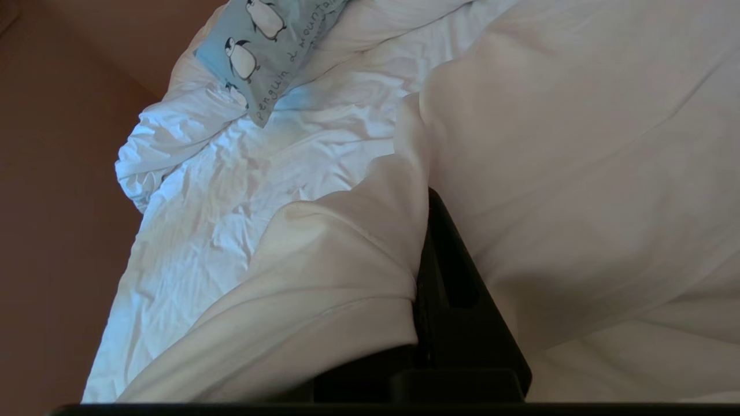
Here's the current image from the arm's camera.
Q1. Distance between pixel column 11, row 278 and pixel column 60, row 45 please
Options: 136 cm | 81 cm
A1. 136 cm

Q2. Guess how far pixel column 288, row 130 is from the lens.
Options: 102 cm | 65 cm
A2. 102 cm

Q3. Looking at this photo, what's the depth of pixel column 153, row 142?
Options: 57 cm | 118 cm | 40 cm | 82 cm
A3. 118 cm

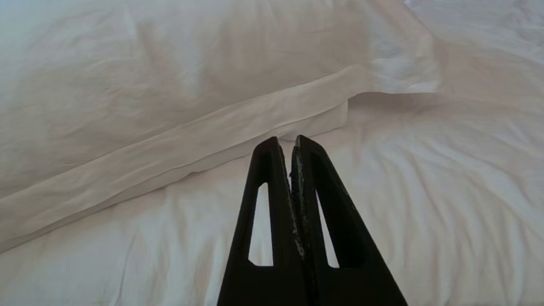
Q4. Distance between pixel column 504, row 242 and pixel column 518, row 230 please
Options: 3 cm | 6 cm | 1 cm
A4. 3 cm

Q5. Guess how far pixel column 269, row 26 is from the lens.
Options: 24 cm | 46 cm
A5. 46 cm

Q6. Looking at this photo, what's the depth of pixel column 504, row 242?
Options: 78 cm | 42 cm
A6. 42 cm

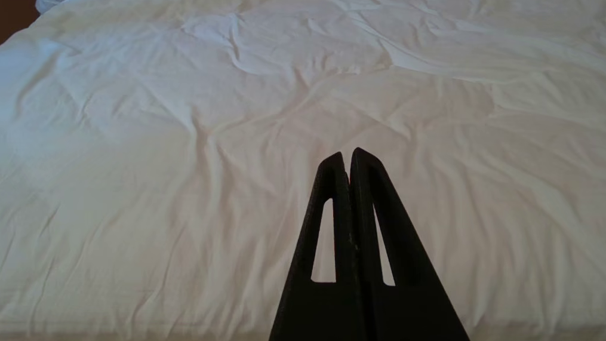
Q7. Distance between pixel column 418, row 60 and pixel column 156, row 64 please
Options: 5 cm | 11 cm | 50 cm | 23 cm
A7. 50 cm

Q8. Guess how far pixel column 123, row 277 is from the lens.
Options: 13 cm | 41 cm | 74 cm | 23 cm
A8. 41 cm

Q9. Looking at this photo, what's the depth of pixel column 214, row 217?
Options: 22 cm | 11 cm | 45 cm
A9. 45 cm

